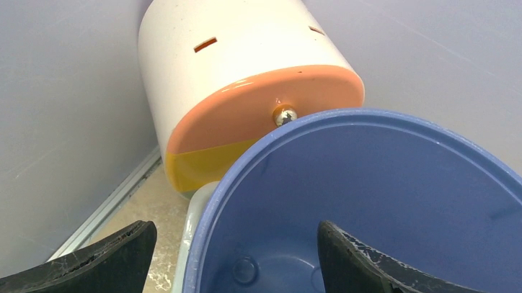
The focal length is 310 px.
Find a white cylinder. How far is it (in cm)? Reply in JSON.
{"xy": [239, 57], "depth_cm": 26.3}
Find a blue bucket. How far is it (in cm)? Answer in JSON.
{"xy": [366, 169], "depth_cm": 24.9}
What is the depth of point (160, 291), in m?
0.397
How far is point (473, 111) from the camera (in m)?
0.391
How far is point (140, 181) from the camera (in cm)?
47.8
